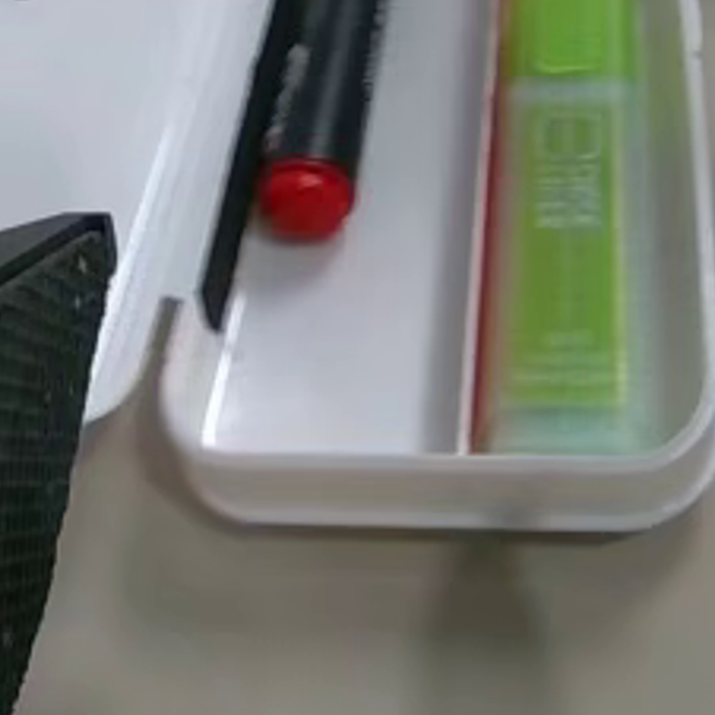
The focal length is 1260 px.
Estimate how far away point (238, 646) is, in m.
0.181
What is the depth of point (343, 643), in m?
0.179
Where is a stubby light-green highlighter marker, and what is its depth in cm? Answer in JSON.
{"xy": [564, 352], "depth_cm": 19.9}
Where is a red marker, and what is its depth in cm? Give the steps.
Location: (327, 90)
Endpoints: (304, 24), (382, 38)
Size in pixels = √((382 - 304)² + (38 - 24)²) = 79 px
Real size ≈ 1.6 cm
Depth = focal length × real size / size in pixels = 1260 × 1.6 / 79 = 25.5 cm
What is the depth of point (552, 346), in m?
0.201
